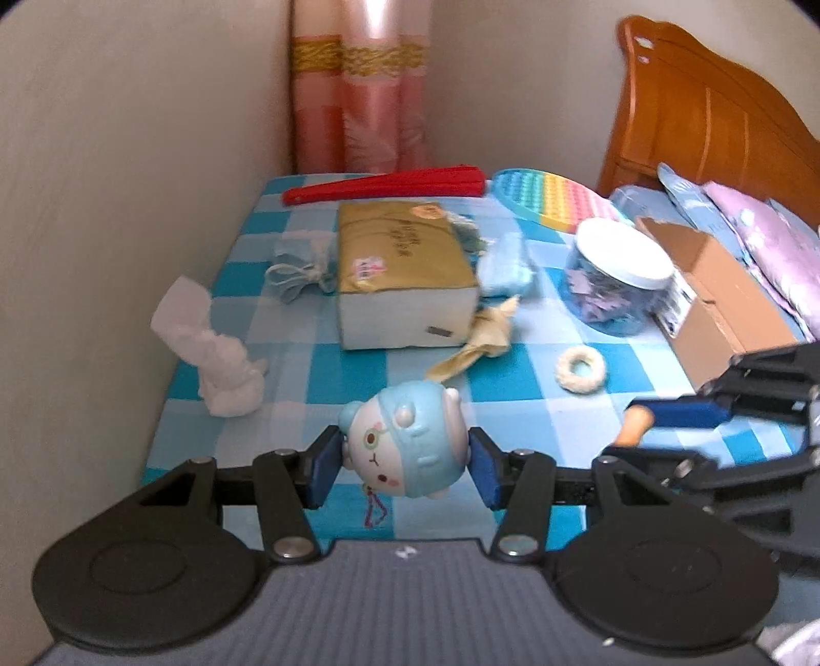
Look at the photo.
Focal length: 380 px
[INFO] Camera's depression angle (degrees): 44 deg
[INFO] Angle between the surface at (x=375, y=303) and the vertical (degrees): 1 deg
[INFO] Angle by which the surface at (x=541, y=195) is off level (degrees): 1 deg
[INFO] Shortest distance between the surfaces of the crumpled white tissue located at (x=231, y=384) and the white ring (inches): 7.9 in
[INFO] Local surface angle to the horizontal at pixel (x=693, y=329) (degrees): 88 deg
